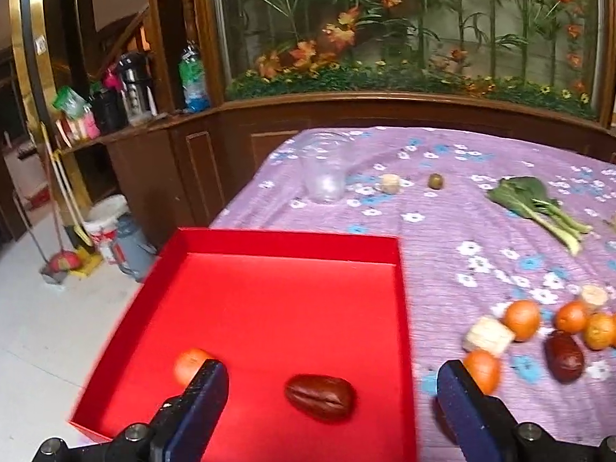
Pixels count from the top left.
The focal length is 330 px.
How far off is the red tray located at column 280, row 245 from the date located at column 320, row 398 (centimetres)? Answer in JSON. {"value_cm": 17.8}
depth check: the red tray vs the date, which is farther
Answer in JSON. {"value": "red tray"}
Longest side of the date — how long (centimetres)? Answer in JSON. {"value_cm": 4.7}
